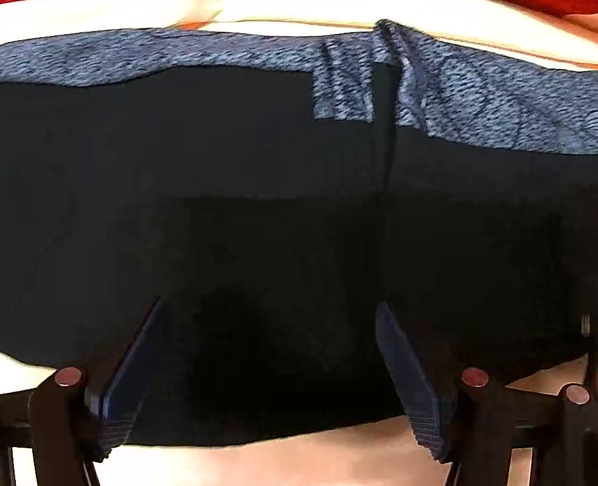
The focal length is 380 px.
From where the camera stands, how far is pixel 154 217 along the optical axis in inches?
6.10

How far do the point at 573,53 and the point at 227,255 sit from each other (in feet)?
0.880

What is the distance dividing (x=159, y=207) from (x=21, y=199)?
82 millimetres

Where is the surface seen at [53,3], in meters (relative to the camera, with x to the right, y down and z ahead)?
(-0.163, -0.156, 0.173)

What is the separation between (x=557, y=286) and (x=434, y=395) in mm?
125

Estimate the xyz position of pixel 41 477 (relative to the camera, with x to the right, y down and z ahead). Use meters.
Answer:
(-0.043, 0.043, 0.044)

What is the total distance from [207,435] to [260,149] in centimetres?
12.9

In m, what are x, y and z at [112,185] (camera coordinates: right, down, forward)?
(-0.086, -0.025, 0.157)

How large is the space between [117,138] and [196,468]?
0.534ft

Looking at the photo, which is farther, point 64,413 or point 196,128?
point 196,128

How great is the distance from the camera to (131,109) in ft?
0.517

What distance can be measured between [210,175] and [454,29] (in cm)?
17.2

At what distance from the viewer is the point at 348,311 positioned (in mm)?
150

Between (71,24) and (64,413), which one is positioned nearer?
(64,413)

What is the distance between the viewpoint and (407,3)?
187 mm

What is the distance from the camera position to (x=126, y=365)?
0.081m

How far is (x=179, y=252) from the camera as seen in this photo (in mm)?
153

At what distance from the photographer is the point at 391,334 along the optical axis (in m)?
0.101

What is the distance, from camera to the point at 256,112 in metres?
0.160

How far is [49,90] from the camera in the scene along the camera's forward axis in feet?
0.505
